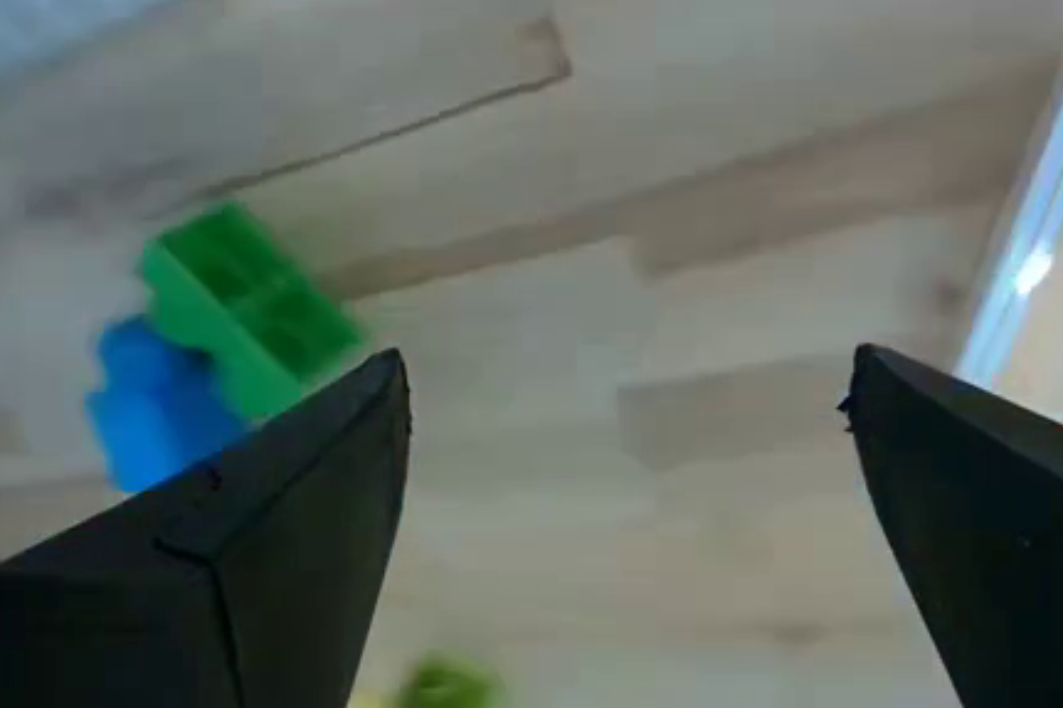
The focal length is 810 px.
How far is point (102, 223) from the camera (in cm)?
27.8
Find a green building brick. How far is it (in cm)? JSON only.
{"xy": [240, 309], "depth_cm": 23.3}
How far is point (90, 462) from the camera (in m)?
0.329
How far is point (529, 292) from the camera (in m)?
0.233
